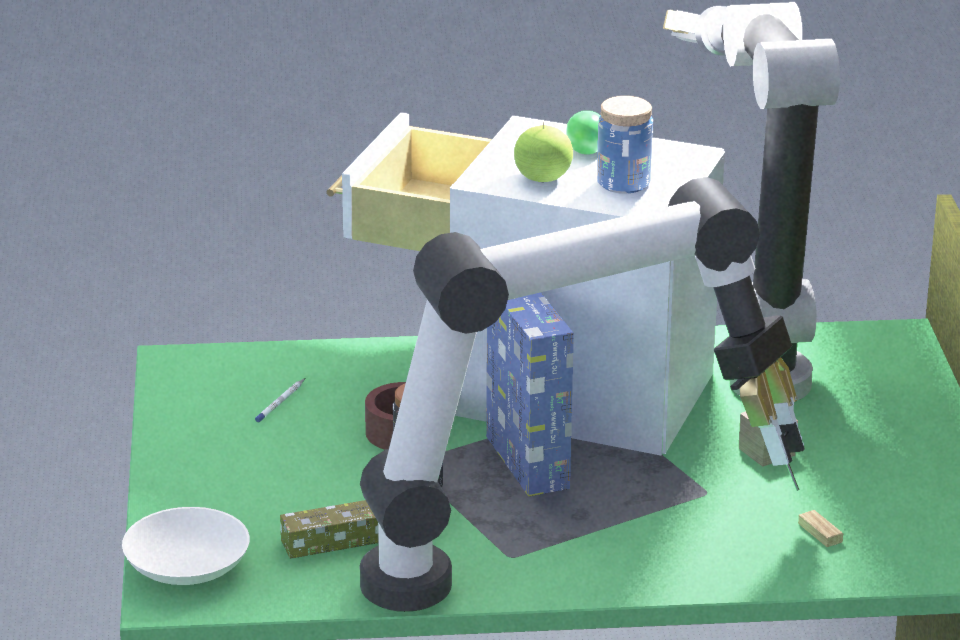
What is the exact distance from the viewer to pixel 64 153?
5961mm

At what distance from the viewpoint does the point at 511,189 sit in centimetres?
349.5

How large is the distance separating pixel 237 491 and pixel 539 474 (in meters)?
0.386

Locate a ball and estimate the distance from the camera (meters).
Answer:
(583, 132), 3.553 meters

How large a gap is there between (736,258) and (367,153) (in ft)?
1.874

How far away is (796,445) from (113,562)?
61.01 inches

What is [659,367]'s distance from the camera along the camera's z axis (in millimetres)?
3510

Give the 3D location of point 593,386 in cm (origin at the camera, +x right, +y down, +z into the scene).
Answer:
(14.8, 8.6, 355.8)

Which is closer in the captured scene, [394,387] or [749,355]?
[749,355]

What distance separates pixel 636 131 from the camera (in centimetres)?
344.1

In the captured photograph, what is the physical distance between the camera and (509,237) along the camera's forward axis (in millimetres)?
3500

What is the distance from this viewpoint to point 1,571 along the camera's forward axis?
14.887 feet

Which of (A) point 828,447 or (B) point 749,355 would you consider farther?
(A) point 828,447

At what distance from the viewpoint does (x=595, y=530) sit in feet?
11.197

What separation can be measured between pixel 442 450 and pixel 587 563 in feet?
0.900

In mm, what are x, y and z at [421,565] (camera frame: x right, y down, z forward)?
(-70, 292, 3256)

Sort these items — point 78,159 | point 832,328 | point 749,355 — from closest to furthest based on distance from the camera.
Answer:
1. point 749,355
2. point 832,328
3. point 78,159

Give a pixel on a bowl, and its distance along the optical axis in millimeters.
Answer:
(186, 545), 3372 millimeters

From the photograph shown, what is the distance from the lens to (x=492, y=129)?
19.952 feet
